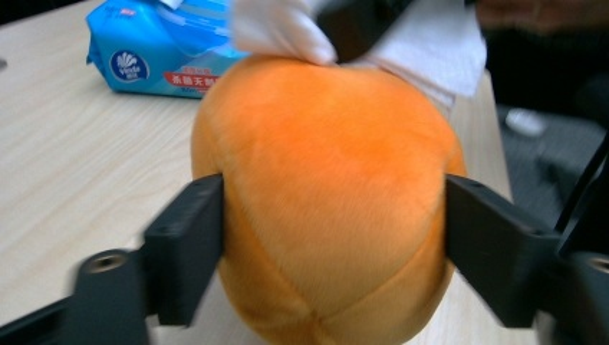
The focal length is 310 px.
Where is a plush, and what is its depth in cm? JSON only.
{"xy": [328, 143], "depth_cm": 7.9}
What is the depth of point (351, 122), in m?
0.096
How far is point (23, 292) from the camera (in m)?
0.162
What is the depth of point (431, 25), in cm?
12.5
